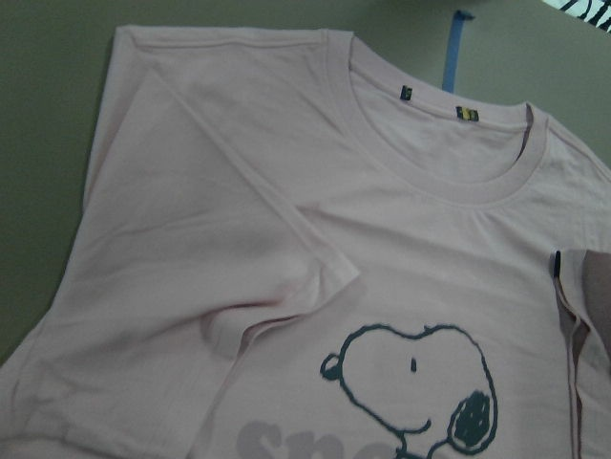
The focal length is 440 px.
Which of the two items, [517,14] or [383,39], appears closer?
[383,39]

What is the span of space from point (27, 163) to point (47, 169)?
0.01m

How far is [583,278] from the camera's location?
0.33m

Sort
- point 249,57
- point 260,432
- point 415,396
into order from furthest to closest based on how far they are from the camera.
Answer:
point 249,57 > point 415,396 > point 260,432

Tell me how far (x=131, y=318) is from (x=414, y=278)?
17.5 cm

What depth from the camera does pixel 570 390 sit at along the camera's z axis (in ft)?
1.00

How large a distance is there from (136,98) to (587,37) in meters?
0.40

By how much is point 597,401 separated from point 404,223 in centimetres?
18.4

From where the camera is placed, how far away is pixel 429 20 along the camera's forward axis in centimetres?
35.5

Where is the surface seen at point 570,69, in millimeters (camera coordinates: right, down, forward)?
(233, -143, 389)

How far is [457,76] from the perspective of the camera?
0.35 meters

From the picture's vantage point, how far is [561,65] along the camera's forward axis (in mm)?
387

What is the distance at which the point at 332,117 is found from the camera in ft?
1.00

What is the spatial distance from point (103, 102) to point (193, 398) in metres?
0.18

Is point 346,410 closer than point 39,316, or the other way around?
point 39,316

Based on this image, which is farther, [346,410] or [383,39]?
[383,39]

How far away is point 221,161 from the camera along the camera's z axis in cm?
27.5

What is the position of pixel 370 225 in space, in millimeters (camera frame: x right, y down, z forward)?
(43, -5, 293)

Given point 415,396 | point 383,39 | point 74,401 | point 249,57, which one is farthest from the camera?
point 383,39

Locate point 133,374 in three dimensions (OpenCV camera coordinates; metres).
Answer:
(-0.090, 0.074, 0.231)

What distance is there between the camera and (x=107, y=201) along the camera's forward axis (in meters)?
0.25

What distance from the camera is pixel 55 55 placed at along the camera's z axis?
262mm

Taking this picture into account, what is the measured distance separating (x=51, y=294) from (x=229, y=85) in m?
0.16
